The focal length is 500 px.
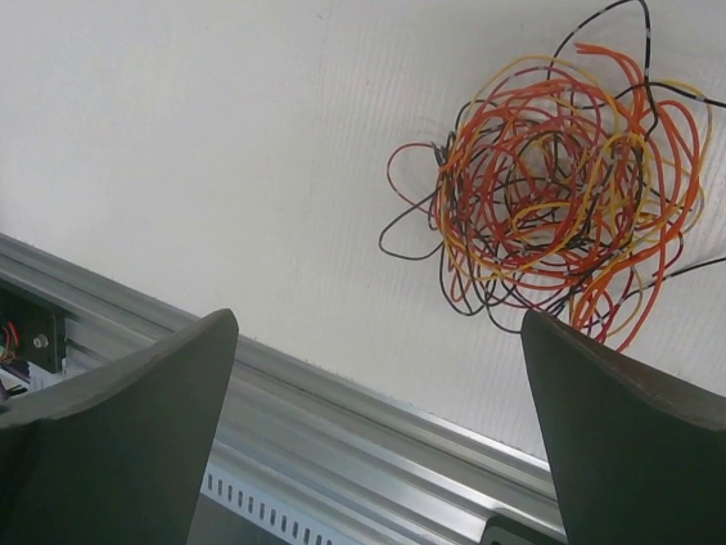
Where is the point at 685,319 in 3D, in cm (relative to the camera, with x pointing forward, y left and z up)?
(24.6, -16.4, -2.4)

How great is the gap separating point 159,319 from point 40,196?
16.0 cm

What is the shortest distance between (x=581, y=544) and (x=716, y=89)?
0.21 m

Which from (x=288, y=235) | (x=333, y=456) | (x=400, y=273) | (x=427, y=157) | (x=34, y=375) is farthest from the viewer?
(x=34, y=375)

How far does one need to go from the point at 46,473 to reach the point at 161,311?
37.5 centimetres

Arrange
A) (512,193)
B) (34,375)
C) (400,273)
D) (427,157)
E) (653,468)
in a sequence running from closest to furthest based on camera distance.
(653,468) → (512,193) → (427,157) → (400,273) → (34,375)

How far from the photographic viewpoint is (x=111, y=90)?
38.5 centimetres

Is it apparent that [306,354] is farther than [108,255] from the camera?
No

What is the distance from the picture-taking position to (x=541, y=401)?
0.13m

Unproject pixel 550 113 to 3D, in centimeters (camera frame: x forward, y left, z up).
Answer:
(24.9, -9.5, 8.1)

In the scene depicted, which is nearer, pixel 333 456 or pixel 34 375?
pixel 333 456

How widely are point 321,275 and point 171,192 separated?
0.14 meters

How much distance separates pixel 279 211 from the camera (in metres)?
0.35

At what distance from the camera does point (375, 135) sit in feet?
0.99

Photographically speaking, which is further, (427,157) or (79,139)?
(79,139)

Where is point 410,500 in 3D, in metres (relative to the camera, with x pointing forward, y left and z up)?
(0.358, -0.035, -0.163)

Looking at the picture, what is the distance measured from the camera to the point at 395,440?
353 millimetres

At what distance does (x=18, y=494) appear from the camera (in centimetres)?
6.4

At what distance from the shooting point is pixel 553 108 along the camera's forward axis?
0.822 feet

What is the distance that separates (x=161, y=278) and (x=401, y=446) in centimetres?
23.1

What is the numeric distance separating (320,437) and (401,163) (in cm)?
21.2

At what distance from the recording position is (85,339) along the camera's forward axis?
469mm

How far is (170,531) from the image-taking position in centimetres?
10.7
